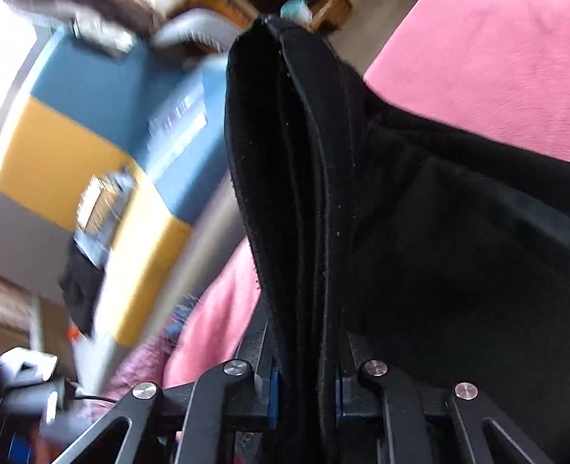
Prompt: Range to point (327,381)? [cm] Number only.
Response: 7.4

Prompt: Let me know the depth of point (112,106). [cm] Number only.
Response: 87.6

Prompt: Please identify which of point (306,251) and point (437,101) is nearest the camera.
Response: point (306,251)

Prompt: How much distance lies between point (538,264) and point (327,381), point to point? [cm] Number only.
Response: 11.2

